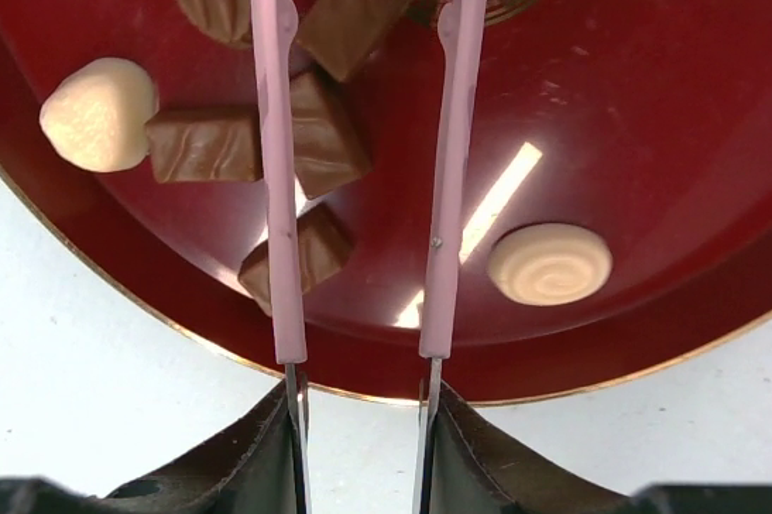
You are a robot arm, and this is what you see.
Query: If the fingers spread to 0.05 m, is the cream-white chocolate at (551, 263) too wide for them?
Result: nope
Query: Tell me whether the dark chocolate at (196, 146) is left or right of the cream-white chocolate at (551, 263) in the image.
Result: left
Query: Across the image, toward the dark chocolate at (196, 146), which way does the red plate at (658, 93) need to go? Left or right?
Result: left
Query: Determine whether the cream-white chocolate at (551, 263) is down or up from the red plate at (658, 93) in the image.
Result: down
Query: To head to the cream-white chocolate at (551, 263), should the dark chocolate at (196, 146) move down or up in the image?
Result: down
